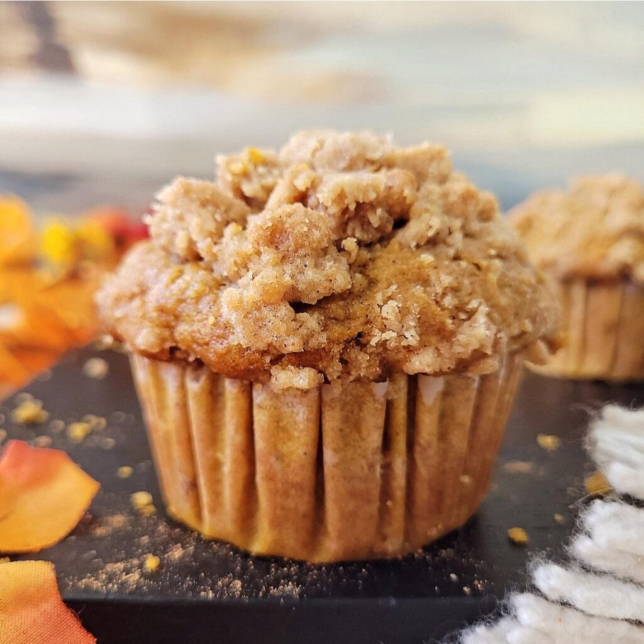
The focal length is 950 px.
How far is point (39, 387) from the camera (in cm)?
22.6
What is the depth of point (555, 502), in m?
0.172
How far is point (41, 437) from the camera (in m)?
0.199
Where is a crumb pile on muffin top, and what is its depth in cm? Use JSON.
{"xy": [329, 269], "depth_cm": 14.6}
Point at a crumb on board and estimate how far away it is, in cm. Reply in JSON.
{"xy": [85, 427], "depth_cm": 20.2}
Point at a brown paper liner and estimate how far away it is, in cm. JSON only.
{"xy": [324, 458], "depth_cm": 15.5}
